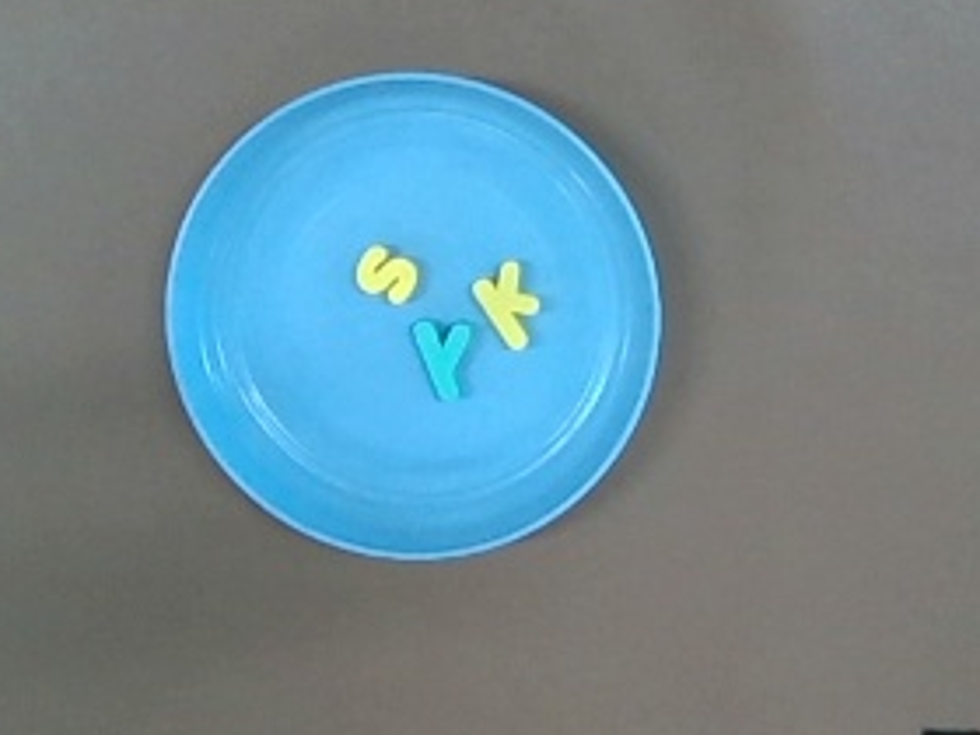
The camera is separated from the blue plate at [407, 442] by 22 inches.
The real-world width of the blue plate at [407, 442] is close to 8 inches.
